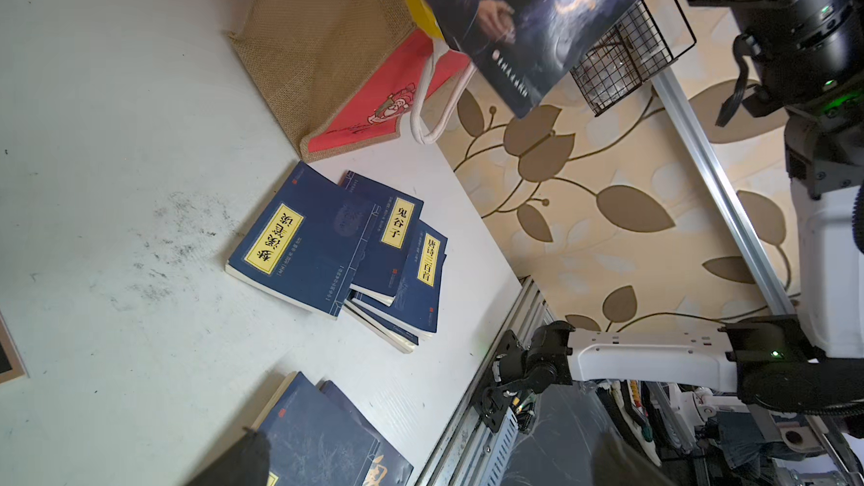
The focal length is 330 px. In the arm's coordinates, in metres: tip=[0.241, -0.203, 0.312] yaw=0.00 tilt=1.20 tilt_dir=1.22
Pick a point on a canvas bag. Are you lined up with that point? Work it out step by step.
Canvas bag: at (333, 48)
Going straight down, the gripper lands at: (201, 484)
Offset right in the image: about -0.033 m, after correcting for the viewing angle (in raw pixels, the point is right of the landing spot)
Offset up in the image: about 0.415 m
Image right, in the arm's axes = (cos(yaw), sin(yaw)) = (cos(0.00), sin(0.00)) = (1.000, 0.000)
Image up, in the arm's axes = (-sin(yaw), cos(yaw)) = (0.000, 1.000)
Move = offset right * image right + offset up * image up = -0.033 * (1.000, 0.000) + 0.415 * (0.000, 1.000) = (-0.033, 0.415) m
Target = tip + move = (0.241, -0.203) + (-0.033, 0.415) = (0.208, 0.212) m
Length of the move = sqrt((-0.033)^2 + 0.415^2) = 0.416 m
Lined up (within 0.02 m)? 0.416 >= 0.02, so no
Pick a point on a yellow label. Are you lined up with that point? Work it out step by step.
Yellow label: at (275, 238)
Going straight down, the gripper lands at: (201, 484)
Offset right in the image: about -0.008 m, after correcting for the viewing angle (in raw pixels, the point is right of the landing spot)
Offset up in the image: about 0.228 m
Image right, in the arm's axes = (cos(yaw), sin(yaw)) = (cos(0.00), sin(0.00)) = (1.000, 0.000)
Image up, in the arm's axes = (-sin(yaw), cos(yaw)) = (0.000, 1.000)
Move = offset right * image right + offset up * image up = -0.008 * (1.000, 0.000) + 0.228 * (0.000, 1.000) = (-0.008, 0.228) m
Target = tip + move = (0.241, -0.203) + (-0.008, 0.228) = (0.233, 0.025) m
Length of the move = sqrt((-0.008)^2 + 0.228^2) = 0.228 m
Lined up (within 0.02 m)? 0.228 >= 0.02, so no
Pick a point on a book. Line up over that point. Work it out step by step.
Book: at (297, 257)
Going straight down, the gripper lands at: (201, 484)
Offset right in the image: about 0.021 m
Offset up in the image: about 0.215 m
Image right, in the arm's axes = (cos(yaw), sin(yaw)) = (cos(0.00), sin(0.00)) = (1.000, 0.000)
Image up, in the arm's axes = (-sin(yaw), cos(yaw)) = (0.000, 1.000)
Move = offset right * image right + offset up * image up = 0.021 * (1.000, 0.000) + 0.215 * (0.000, 1.000) = (0.021, 0.215) m
Target = tip + move = (0.241, -0.203) + (0.021, 0.215) = (0.262, 0.012) m
Length of the move = sqrt(0.021^2 + 0.215^2) = 0.216 m
Lined up before the move (within 0.02 m)? 0.216 >= 0.02, so no
